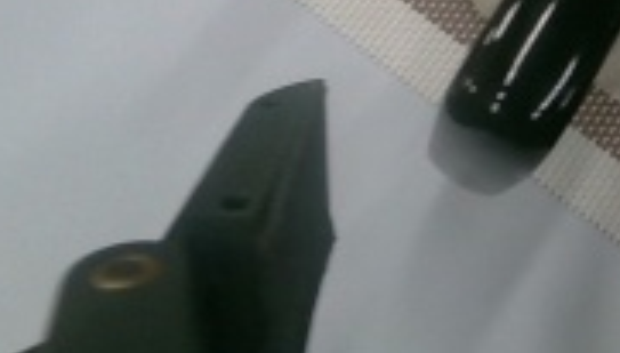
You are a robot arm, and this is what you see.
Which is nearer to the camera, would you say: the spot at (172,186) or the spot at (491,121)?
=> the spot at (491,121)
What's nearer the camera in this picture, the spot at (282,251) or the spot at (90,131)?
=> the spot at (282,251)
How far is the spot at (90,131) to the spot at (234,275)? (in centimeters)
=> 10.6 cm
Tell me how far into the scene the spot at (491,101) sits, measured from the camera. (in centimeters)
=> 8.2 cm
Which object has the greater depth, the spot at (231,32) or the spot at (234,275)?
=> the spot at (231,32)
